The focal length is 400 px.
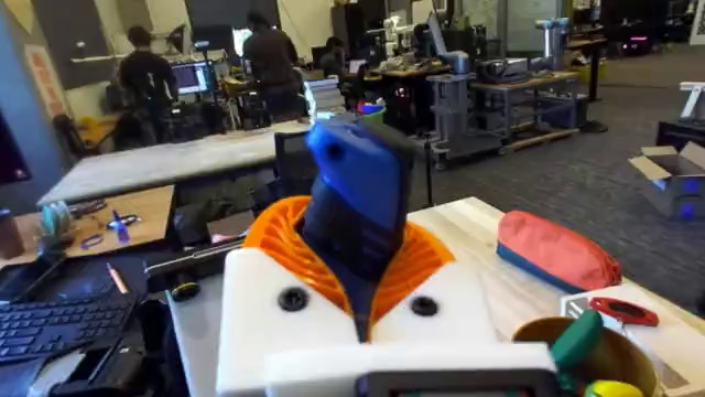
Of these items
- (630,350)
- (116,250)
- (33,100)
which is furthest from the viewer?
(33,100)

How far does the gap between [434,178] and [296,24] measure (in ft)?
9.27

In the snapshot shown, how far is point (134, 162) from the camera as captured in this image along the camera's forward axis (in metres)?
2.32

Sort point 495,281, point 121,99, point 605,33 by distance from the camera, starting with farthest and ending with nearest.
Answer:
point 605,33
point 121,99
point 495,281

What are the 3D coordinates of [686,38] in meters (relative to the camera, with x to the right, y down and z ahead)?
(4.763, -2.234, 5.813)

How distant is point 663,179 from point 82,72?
4964mm

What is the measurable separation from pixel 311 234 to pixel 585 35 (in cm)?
642.7

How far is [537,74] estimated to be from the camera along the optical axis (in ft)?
14.16

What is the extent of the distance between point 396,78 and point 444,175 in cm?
137.8

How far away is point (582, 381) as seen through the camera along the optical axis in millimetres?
442

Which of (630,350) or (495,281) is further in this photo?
(495,281)

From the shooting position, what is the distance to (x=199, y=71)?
4150 mm

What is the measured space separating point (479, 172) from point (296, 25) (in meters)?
3.03

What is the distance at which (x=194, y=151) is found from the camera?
2.42m

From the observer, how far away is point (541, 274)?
717 millimetres

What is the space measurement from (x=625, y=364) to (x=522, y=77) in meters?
4.31

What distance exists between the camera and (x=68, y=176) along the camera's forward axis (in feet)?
7.14

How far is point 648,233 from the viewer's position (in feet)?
8.19

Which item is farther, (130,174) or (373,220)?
(130,174)

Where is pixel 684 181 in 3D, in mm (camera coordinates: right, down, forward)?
(2052, -69, 2520)

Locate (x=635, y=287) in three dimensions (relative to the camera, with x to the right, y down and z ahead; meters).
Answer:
(0.420, 0.143, 0.608)

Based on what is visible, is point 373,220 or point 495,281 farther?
point 495,281

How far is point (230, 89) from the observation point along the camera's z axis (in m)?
3.82
